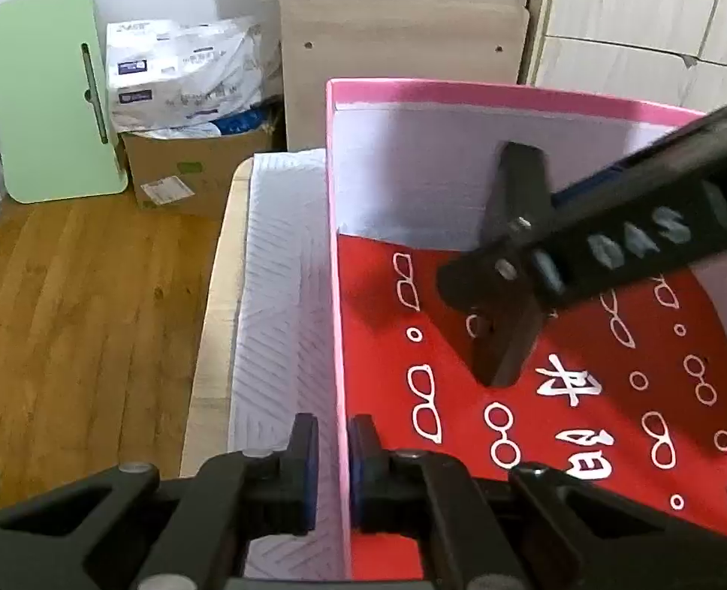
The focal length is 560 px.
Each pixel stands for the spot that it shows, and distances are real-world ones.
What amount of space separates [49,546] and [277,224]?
27.3 cm

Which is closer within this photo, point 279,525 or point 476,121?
point 279,525

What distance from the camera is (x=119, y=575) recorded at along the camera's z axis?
6.6cm

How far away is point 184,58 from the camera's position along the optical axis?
1023mm

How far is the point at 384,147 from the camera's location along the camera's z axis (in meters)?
0.25

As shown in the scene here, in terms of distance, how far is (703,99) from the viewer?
103.5 cm

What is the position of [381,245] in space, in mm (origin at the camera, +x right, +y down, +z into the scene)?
(9, -25, 281)

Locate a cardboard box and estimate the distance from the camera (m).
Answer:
(189, 171), 1.246 m

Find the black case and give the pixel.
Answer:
(512, 276)

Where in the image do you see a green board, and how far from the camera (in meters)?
[46, 96], 1.179 meters

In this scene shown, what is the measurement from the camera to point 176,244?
51.01 inches

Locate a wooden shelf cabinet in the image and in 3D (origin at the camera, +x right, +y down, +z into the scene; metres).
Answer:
(403, 28), at (0.077, -0.475, 0.927)

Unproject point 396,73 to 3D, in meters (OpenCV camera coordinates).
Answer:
(0.067, -0.414, 0.999)

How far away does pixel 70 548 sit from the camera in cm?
6.1

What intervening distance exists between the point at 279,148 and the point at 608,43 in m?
0.76

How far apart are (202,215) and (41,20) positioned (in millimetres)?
647

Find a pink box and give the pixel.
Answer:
[336, 299]

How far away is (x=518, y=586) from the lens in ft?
0.20

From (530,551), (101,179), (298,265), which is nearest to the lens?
(530,551)

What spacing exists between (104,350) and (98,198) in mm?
518

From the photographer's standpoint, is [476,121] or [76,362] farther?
[76,362]

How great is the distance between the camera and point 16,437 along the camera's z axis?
94.7cm
